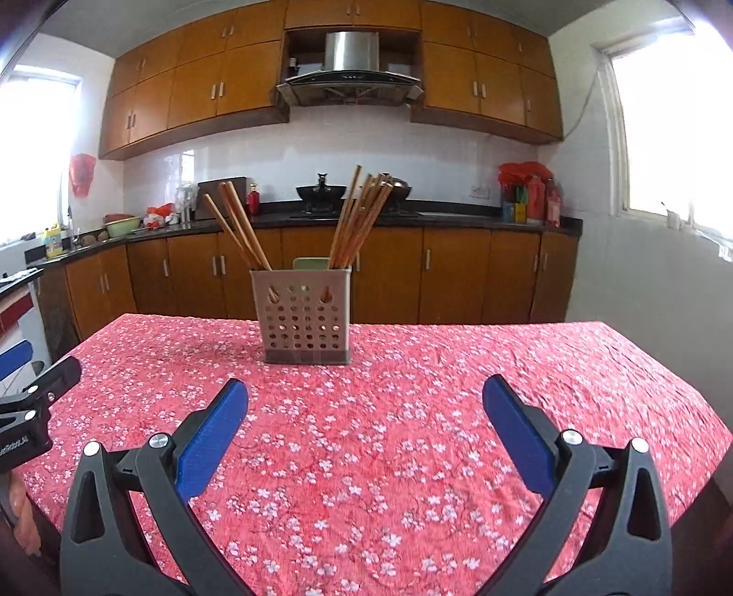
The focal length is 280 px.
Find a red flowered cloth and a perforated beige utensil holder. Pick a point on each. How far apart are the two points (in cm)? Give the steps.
Red flowered cloth: at (367, 477), depth ≈ 22.1 cm
Perforated beige utensil holder: at (301, 307), depth ≈ 37.0 cm
Offset across the image ≈ 17.4 cm
Depth offset = 37.0 − 22.1 = 14.9 cm
Straight-line distance = √(offset across the image² + depth offset²) = √(17.4² + 14.9²) = 22.9 cm
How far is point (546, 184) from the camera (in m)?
1.60
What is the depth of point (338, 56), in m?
1.32
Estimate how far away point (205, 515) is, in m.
0.16
